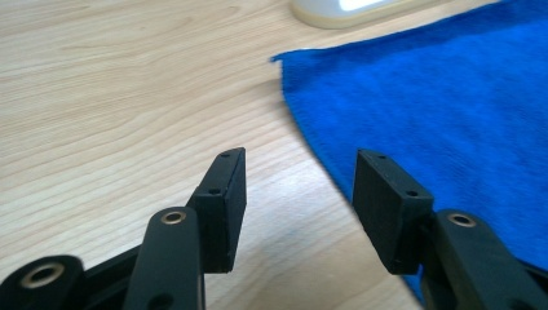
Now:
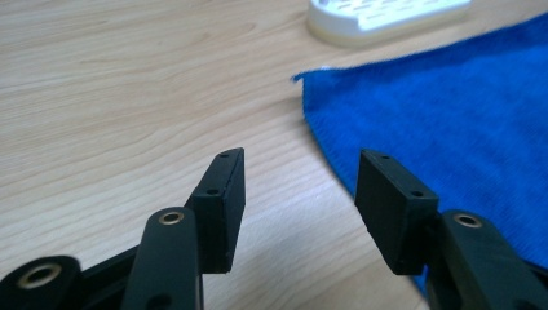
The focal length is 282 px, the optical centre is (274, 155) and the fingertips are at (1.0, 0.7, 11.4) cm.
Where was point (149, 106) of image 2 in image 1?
[131, 91]
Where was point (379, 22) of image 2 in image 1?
[363, 3]
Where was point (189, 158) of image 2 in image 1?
[170, 140]
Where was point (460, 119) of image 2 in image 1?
[439, 98]
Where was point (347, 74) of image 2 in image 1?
[327, 54]
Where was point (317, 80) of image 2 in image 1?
[296, 61]
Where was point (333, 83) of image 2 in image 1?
[314, 63]
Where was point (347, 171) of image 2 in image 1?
[325, 149]
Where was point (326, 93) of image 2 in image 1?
[306, 74]
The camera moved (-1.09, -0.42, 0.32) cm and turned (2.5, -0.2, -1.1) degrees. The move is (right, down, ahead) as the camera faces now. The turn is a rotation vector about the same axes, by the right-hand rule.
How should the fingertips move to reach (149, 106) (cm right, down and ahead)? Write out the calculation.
Match in image 1: (131, 91)
Lens distortion: small
Corrected for the turn = (131, 91) rotated by (-2.5, 0.2, 1.1) degrees = (135, 101)
Parallax in x = 135 - 149 = -14 px
Pixels from centre = 135 - 274 = -139 px
Depth = (focal length * move right - pixels from centre * move ahead) / parallax = (282 * (-1.09) - (-139) * 0.32) / (-14) = (-307.38 - (-44.48)) / (-14) = -262.9 / (-14) = 18.8 cm
Right of the camera = (x - centre x) * depth / focal length = (149 - 274) * 18.8 / 282 = -8.3 cm
Down from the camera = (y - centre y) * depth / focal length = (106 - 155) * 18.8 / 282 = -3.3 cm
Offset = (right, down, depth) - fingertips = (-8.3, -3.3, 18.8) - (1.0, 0.7, 11.4) = (-9.3, -4.0, 7.4) cm
Would the fingertips close on that exact spot? no
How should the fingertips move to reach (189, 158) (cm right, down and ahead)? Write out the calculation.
Match in image 1: (170, 140)
Lens distortion: small
Corrected for the turn = (170, 140) rotated by (-2.5, 0.2, 1.1) degrees = (171, 150)
Parallax in x = 171 - 189 = -18 px
Pixels from centre = 171 - 274 = -103 px
Depth = (focal length * move right - pixels from centre * move ahead) / parallax = (282 * (-1.09) - (-103) * 0.32) / (-18) = (-307.38 - (-32.96)) / (-18) = -274.42 / (-18) = 15.2 cm
Right of the camera = (x - centre x) * depth / focal length = (189 - 274) * 15.2 / 282 = -4.6 cm
Down from the camera = (y - centre y) * depth / focal length = (158 - 155) * 15.2 / 282 = 0.2 cm
Offset = (right, down, depth) - fingertips = (-4.6, 0.2, 15.2) - (1.0, 0.7, 11.4) = (-5.6, -0.5, 3.8) cm
Would the fingertips close on that exact spot? no
